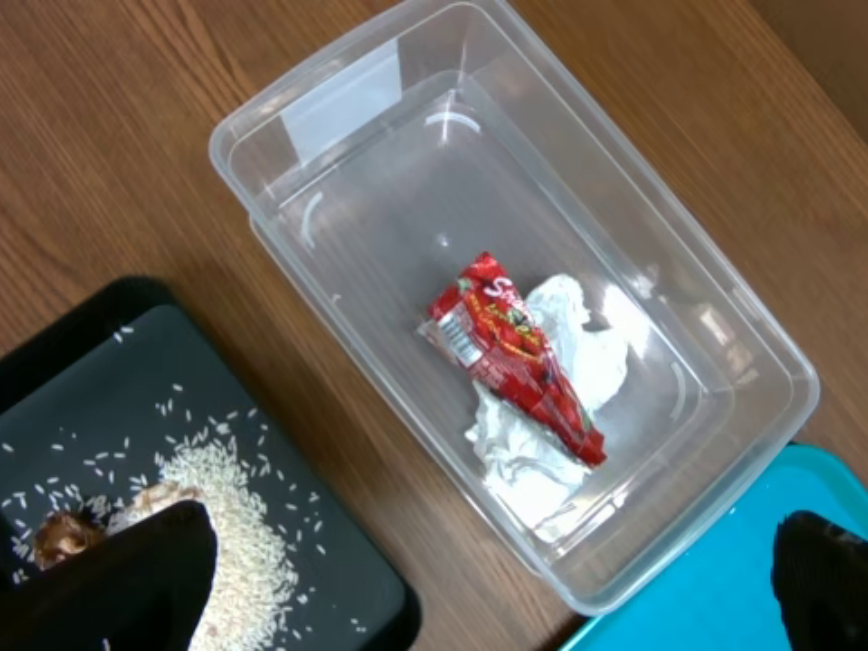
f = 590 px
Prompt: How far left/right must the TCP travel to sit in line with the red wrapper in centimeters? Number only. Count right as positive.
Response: -0.5

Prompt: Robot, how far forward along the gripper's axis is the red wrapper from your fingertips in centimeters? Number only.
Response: 23.0

